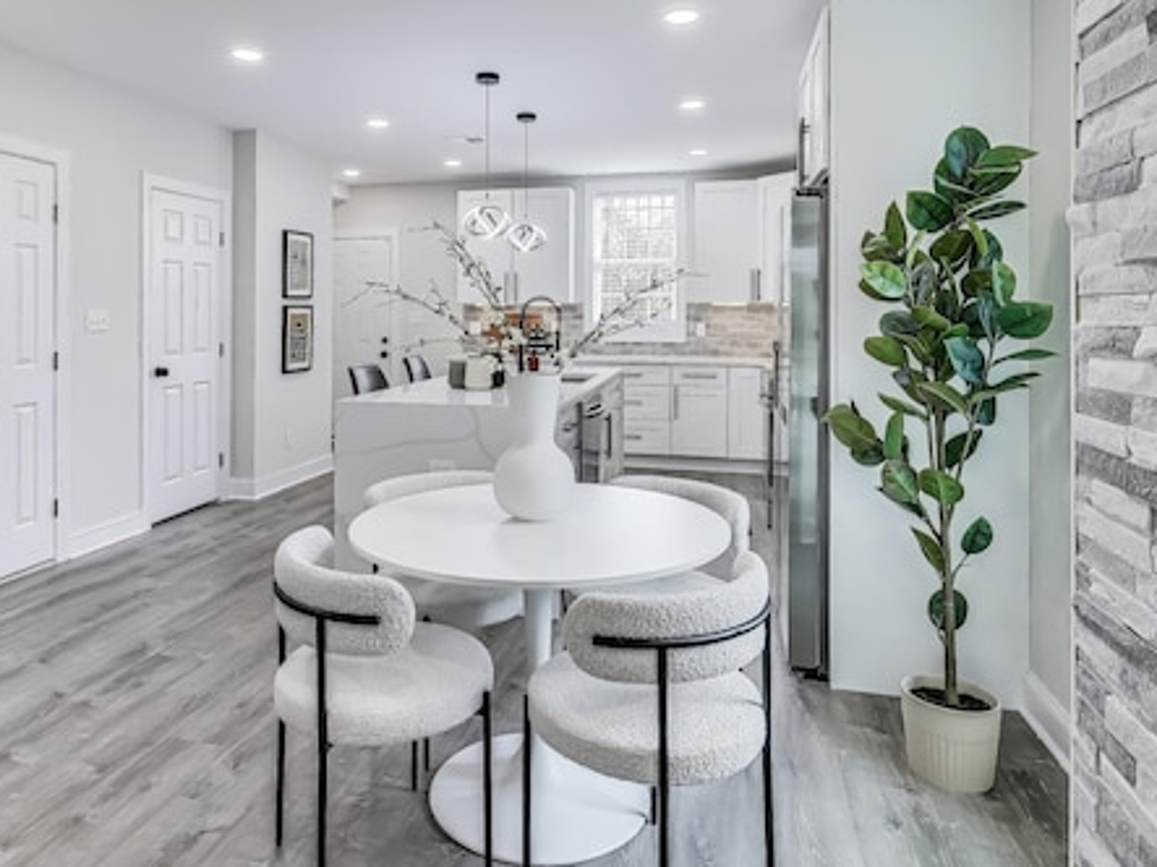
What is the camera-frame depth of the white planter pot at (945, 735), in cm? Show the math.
Opposite edges: (941, 679), (941, 790)
Real span across the view ~ 30.4 cm
Span in pixels = 790 - 679 = 111 px
Focal length ~ 860 px
Distance from the camera = focal length * real span / span in pixels = 860 * 30.4 / 111 = 235.5 cm
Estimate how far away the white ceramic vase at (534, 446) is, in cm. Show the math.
Opposite edges: (534, 372), (534, 522)
Real span across the view ~ 40.5 cm
Span in pixels = 522 - 372 = 150 px
Distance from the camera = focal length * real span / span in pixels = 860 * 40.5 / 150 = 232.2 cm
